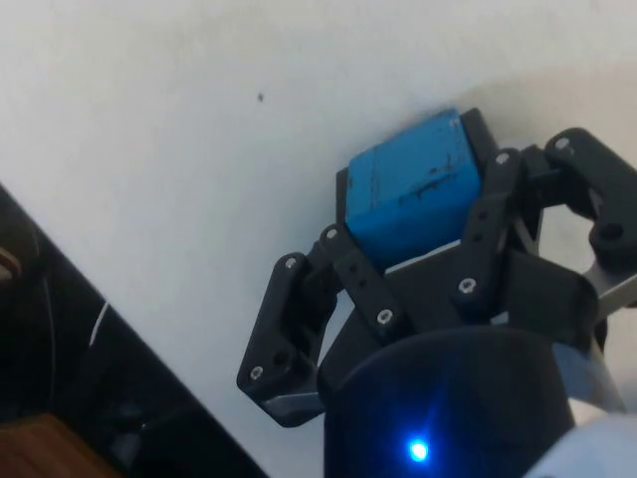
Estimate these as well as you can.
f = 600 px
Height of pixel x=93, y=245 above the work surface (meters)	0.000
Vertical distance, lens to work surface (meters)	0.252
